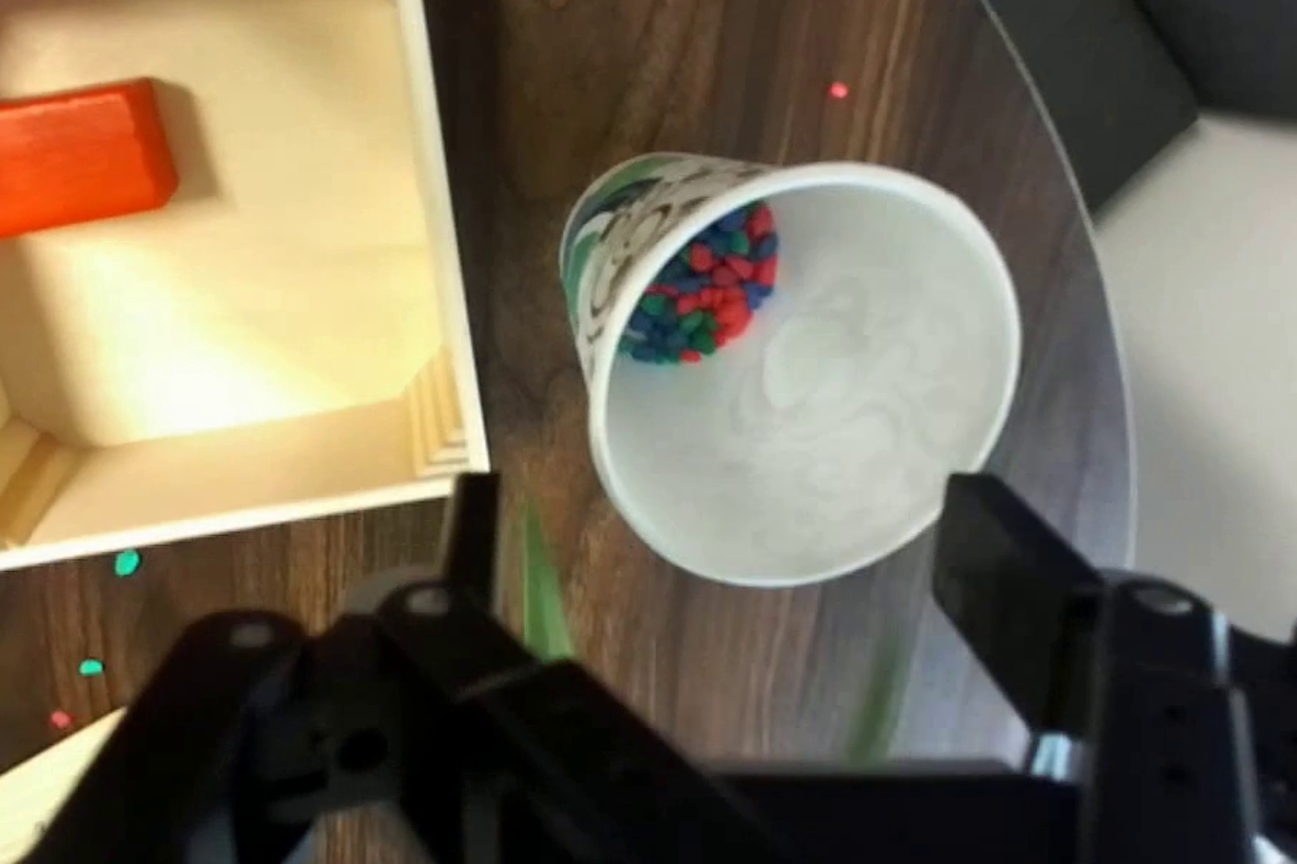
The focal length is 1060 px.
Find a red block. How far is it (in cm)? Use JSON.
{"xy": [26, 165], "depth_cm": 24.9}
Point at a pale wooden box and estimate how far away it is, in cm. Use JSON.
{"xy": [198, 315], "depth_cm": 29.9}
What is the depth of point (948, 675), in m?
0.407
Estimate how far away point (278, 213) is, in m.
0.291
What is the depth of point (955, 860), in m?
0.085
